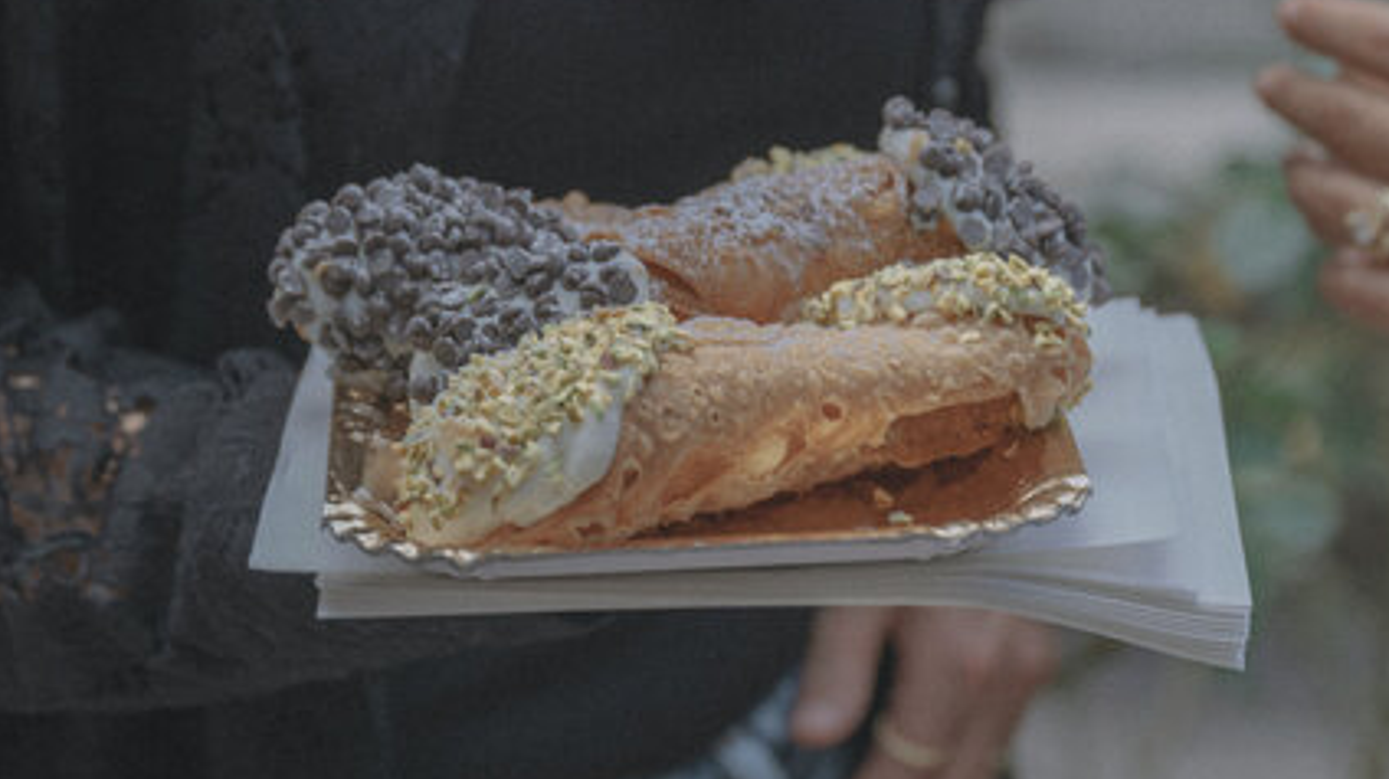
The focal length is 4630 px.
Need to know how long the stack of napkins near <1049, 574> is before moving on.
0.212 m.
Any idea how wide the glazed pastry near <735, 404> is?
0.041 m.
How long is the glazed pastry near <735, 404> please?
0.152 m.
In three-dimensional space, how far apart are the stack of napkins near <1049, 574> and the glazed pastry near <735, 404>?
0.078 m.
